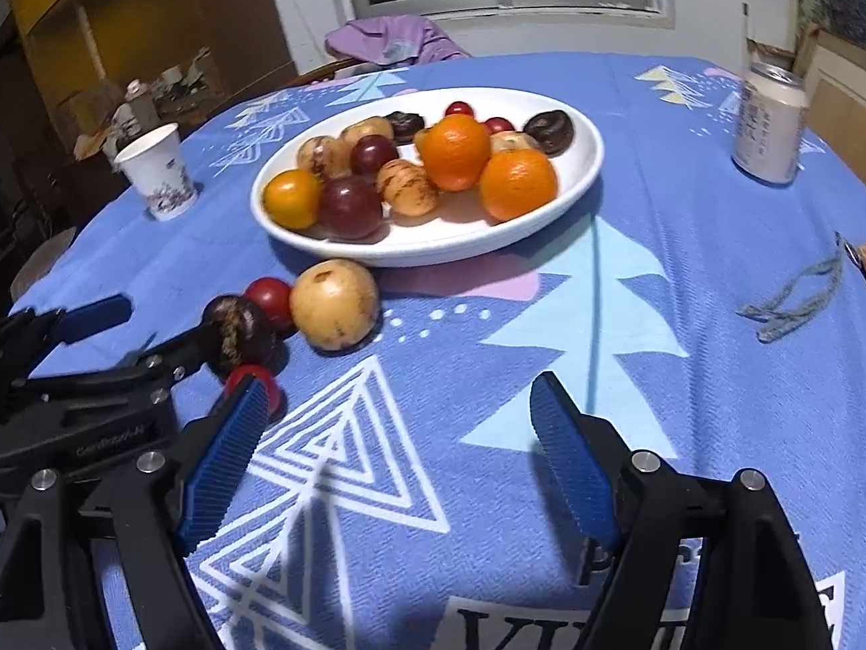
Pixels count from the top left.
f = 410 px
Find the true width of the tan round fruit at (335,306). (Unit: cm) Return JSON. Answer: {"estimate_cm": 4.4}
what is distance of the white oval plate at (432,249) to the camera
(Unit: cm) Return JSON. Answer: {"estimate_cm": 19.6}
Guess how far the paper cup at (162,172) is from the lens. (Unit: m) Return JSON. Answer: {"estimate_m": 0.348}
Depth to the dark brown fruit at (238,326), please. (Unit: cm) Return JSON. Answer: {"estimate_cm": 18.1}
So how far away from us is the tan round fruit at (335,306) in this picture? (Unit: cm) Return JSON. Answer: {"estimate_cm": 18.8}
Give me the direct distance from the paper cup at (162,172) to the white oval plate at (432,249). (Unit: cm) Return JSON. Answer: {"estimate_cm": 30.5}
